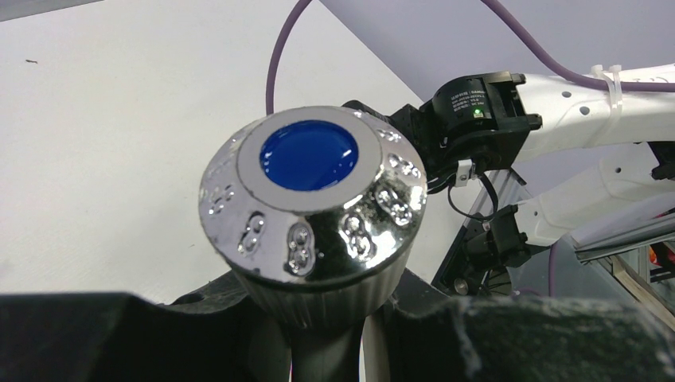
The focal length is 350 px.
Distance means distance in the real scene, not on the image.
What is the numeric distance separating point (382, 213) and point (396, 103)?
0.73m

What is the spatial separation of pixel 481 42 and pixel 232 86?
50.7 centimetres

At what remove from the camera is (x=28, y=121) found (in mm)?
414

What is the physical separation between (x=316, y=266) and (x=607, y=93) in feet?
1.13

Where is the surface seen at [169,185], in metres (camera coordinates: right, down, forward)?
(-0.229, -0.012, 0.455)

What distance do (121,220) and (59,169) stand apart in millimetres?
93

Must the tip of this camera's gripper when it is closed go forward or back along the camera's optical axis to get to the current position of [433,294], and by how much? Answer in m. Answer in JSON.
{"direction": "back", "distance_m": 0.072}

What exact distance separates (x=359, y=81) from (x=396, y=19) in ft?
0.59

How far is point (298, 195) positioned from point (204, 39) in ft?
2.10

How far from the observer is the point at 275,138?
0.07 meters

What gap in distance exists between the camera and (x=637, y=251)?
3.303 feet

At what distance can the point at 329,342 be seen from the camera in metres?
0.08

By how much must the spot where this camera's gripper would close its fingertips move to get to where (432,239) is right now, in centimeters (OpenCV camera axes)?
(16.8, 6.5, 47.2)

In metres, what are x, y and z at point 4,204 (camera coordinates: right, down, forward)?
(-0.364, 0.010, 0.368)

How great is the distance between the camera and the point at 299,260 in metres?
0.06

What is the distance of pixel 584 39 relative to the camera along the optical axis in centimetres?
61.4

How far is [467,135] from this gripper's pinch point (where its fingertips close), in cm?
18.1

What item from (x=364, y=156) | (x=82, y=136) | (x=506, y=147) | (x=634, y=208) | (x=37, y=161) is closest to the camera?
(x=364, y=156)

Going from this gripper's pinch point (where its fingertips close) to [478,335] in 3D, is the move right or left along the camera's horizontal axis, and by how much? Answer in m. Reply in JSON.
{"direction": "right", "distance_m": 0.017}

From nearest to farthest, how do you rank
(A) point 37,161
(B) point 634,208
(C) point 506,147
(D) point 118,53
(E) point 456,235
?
(C) point 506,147, (A) point 37,161, (D) point 118,53, (E) point 456,235, (B) point 634,208

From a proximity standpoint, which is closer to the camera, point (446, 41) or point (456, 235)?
point (456, 235)

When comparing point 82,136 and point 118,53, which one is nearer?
point 82,136

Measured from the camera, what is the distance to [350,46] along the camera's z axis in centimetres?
77.2

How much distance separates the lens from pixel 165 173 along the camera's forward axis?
460 millimetres

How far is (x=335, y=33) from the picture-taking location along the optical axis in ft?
2.52

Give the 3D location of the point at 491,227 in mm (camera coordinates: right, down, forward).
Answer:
(246, 53, 566)

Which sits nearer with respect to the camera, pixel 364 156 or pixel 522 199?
pixel 364 156
